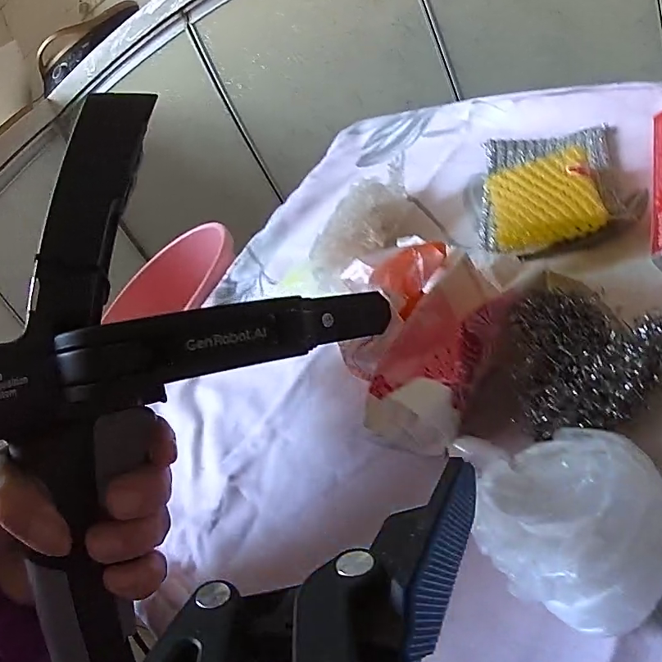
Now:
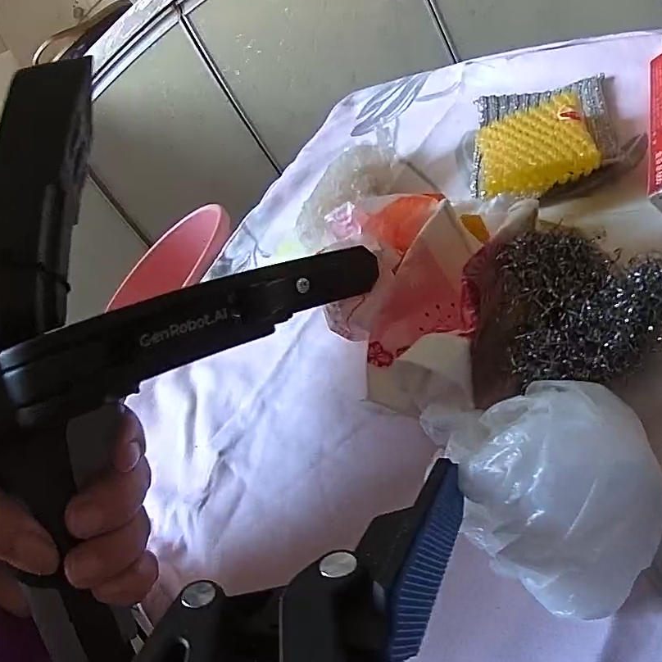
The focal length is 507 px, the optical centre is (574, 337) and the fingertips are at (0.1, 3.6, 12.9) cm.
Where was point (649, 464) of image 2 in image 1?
[656, 500]
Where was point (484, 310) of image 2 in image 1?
[487, 361]
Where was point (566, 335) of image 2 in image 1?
[581, 388]
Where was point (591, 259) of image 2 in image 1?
[593, 316]
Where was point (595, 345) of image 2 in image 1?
[607, 395]
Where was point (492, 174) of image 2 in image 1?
[504, 226]
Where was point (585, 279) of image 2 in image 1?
[589, 336]
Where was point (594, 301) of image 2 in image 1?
[603, 355]
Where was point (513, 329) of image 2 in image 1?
[527, 383]
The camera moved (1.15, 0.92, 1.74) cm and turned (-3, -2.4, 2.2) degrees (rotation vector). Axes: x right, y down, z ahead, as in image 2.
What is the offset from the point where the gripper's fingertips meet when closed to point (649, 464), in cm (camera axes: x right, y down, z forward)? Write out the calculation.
Same point in image 1: (656, 500)
Lens distortion: too large to triangulate
Depth by eye: about 11.8 cm
Right of the camera = (x - centre x) * depth / focal length = (649 - 574) * 11.8 / 507 = 1.7 cm
Down from the camera = (y - centre y) * depth / focal length = (464 - 337) * 11.8 / 507 = 3.0 cm
Offset = (right, down, depth) - fingertips = (1.7, 3.0, 11.8) - (0.1, 3.6, 12.9) = (1.6, -0.6, -1.1) cm
Would closing now pinch that exact spot? yes
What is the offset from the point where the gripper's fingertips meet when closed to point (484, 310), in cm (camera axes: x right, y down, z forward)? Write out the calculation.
Same point in image 1: (487, 361)
Lens distortion: small
Corrected for the turn = (487, 361) rotated by (3, 2.4, -2.2) degrees = (509, 337)
Parallax in y = 337 - 310 = 27 px
Pixels from centre = 337 - 337 = 0 px
Depth = (focal length * move down - pixels from centre * move ahead) / parallax = (507 * 0.92 - 0 * 1.74) / 27 = (466.44 - 0) / 27 = 466.44 / 27 = 17.3 cm
Right of the camera = (x - centre x) * depth / focal length = (484 - 574) * 17.3 / 507 = -3.1 cm
Down from the camera = (y - centre y) * depth / focal length = (310 - 337) * 17.3 / 507 = -0.9 cm
Offset = (right, down, depth) - fingertips = (-3.1, -0.9, 17.3) - (0.1, 3.6, 12.9) = (-3.2, -4.5, 4.4) cm
Would closing now pinch that exact spot? no
